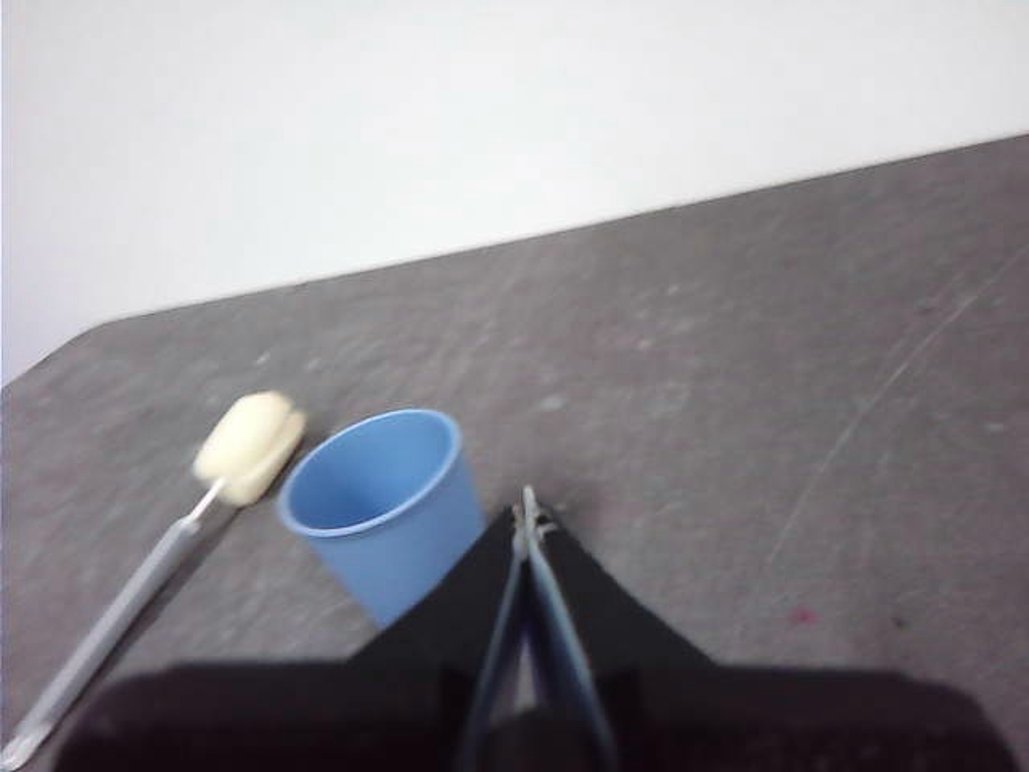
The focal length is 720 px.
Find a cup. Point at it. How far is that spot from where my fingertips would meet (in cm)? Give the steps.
Where the fingertips would meet: pixel (526, 523), depth ≈ 13.4 cm
Cup: pixel (380, 499), depth ≈ 37.1 cm
Ahead = object depth - fingertip depth = 37.1 - 13.4 = 23.7 cm
Right of the fingertips ≈ -7.5 cm
Down from the fingertips ≈ 3.3 cm
Distance = √(ahead² + right² + down²) = √(23.7² + (-7.5)² + 3.3²) = 25.1 cm
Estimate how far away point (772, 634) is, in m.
0.315
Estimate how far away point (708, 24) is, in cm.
64.5
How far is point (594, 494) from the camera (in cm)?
42.4
